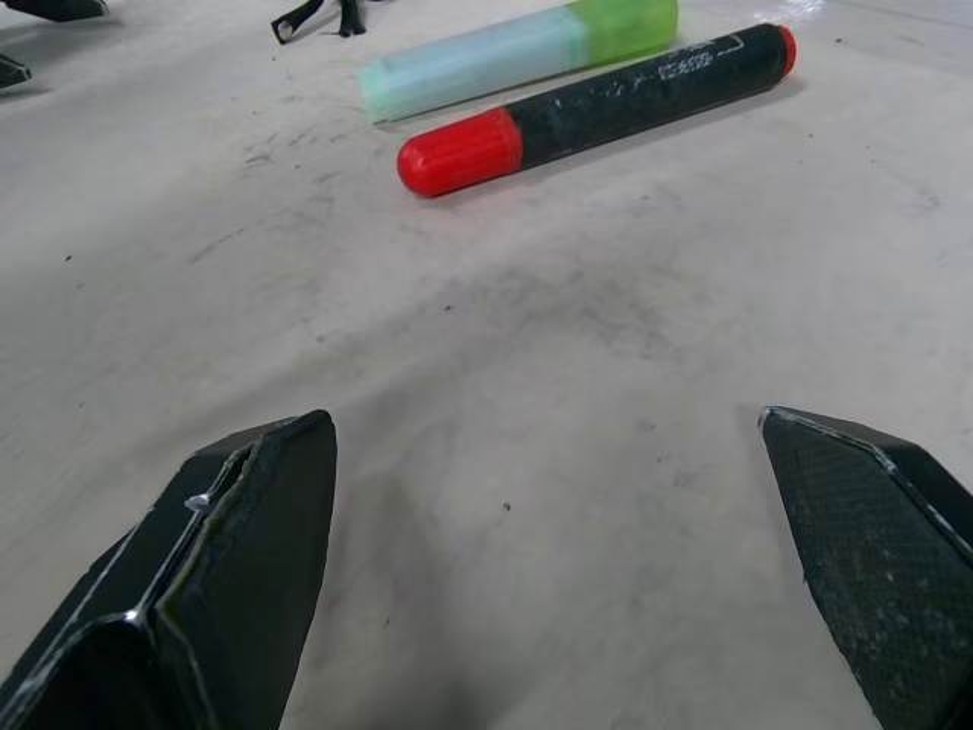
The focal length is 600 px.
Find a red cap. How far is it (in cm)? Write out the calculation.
Location: (475, 151)
Endpoints: (399, 175), (519, 135)
Apparent span = √((519 − 399)² + (175 − 135)²) = 126 px
True span ≈ 3.3 cm
Depth = focal length × true span ÷ apparent span = 600 × 3.3 ÷ 126 = 15.7 cm
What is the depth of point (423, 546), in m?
0.098
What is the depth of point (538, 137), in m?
0.157
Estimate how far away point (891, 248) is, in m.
0.135
